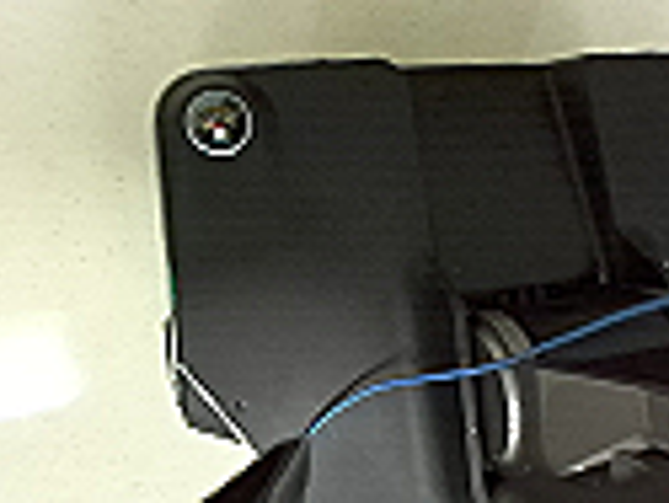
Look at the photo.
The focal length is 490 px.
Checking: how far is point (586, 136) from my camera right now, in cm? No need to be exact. 48
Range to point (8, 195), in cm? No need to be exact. 68
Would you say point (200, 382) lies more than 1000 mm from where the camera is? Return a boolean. False
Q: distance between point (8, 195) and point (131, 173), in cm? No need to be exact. 15
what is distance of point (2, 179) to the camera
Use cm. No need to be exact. 68
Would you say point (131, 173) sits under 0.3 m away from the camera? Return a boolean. False
